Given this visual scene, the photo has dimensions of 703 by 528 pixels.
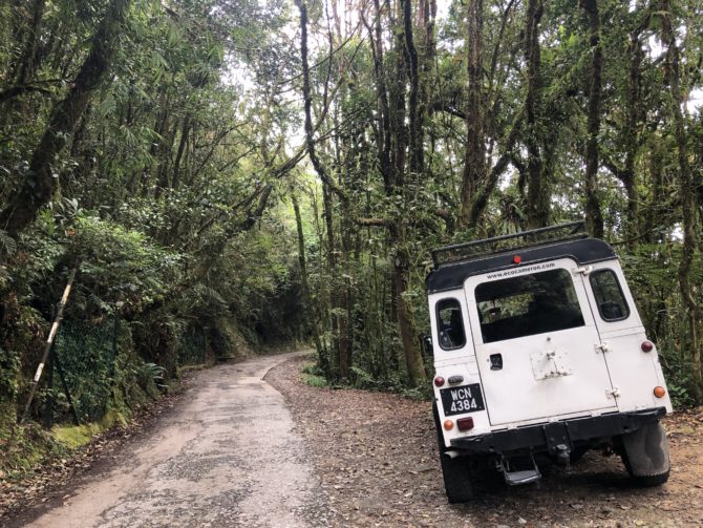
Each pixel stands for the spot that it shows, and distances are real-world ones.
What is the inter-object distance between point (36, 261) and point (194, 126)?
36.2 ft

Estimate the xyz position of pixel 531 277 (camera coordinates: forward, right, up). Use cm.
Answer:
(533, 189, -14)

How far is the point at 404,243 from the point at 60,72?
817 centimetres

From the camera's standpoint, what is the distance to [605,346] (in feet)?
15.9

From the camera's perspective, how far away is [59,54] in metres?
9.61

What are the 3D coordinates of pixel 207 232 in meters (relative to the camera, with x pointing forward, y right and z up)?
(17.56, -5.00, 1.09)

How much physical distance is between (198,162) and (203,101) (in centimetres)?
504

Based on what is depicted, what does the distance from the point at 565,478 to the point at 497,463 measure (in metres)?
1.25

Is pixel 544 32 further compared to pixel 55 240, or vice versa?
pixel 544 32

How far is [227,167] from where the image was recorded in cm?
2048

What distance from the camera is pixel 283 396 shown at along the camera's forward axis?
1584 cm

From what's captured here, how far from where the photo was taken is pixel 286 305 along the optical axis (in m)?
40.6

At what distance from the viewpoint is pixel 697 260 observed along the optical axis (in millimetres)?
7637

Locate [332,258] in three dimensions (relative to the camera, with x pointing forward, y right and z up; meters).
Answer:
(19.70, -0.75, 0.20)

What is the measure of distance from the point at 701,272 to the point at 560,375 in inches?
178

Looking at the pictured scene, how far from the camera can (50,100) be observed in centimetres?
895

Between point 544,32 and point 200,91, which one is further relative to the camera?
point 200,91

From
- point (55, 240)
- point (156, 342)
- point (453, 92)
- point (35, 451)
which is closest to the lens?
point (35, 451)

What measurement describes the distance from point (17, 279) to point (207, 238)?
9.52m

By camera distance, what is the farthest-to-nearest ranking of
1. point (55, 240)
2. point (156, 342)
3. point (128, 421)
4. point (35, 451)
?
point (156, 342), point (128, 421), point (55, 240), point (35, 451)

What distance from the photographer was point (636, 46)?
27.2 feet

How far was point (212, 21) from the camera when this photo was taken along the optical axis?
35.8 feet

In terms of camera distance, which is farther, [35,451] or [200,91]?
[200,91]
